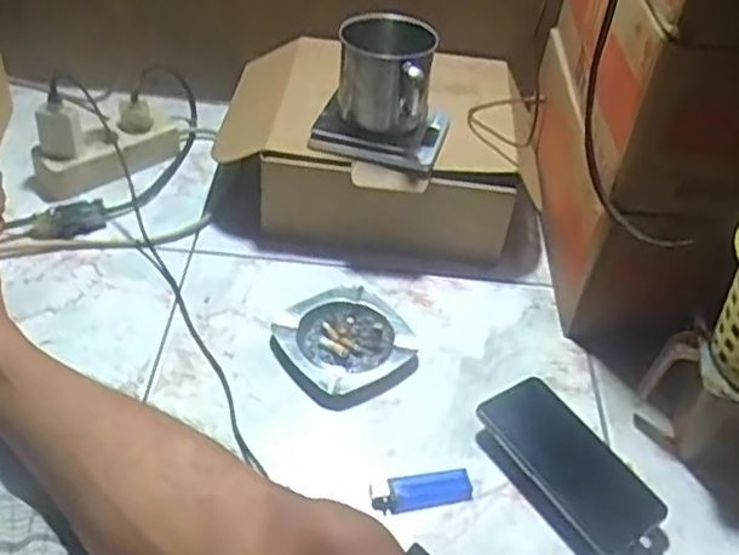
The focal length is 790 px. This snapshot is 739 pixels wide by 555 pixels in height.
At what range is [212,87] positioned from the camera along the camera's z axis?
0.936m

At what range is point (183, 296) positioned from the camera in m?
0.758

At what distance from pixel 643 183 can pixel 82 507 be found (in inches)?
18.86

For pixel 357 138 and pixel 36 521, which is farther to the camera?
pixel 357 138

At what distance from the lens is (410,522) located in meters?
0.609

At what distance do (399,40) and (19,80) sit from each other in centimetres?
50.9

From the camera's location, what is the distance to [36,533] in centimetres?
54.8

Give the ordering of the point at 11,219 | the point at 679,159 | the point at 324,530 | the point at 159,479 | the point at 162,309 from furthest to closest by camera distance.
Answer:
the point at 11,219 → the point at 162,309 → the point at 679,159 → the point at 159,479 → the point at 324,530

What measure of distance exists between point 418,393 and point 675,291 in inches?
9.12

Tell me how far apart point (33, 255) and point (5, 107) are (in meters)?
0.224

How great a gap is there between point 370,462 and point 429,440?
55 millimetres

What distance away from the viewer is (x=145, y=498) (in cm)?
51.8

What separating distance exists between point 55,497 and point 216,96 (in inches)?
21.35

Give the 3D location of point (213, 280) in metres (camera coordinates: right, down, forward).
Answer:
(-0.153, 0.003, 0.775)

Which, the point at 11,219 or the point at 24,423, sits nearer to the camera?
the point at 24,423

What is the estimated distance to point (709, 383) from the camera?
1.983ft

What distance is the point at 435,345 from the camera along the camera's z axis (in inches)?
29.21

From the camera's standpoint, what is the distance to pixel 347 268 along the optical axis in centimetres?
81.1

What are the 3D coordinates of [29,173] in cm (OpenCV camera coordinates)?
(-37.4, -11.4, 87.0)

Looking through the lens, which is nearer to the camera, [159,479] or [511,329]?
[159,479]

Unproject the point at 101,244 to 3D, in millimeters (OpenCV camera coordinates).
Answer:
(-277, -34, 816)

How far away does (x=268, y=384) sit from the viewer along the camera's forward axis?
2.257 ft

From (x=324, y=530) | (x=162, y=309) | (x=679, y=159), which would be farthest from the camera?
(x=162, y=309)
